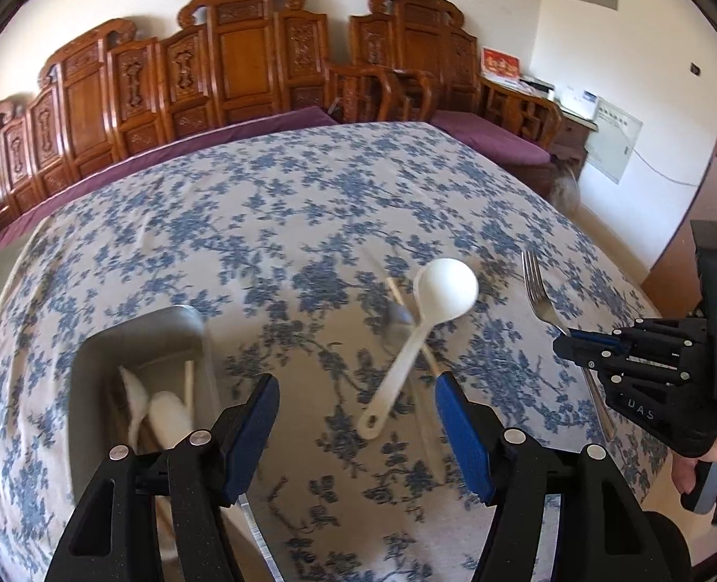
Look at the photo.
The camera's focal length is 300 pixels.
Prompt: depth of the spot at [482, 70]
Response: 120.9 cm.

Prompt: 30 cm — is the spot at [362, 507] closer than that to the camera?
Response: Yes.

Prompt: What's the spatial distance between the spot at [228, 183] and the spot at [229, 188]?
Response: 1.5 cm.

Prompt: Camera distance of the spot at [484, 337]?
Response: 24.5 cm.

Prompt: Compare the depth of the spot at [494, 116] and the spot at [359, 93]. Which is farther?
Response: The spot at [494, 116].

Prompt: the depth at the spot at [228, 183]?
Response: 40.9 cm.

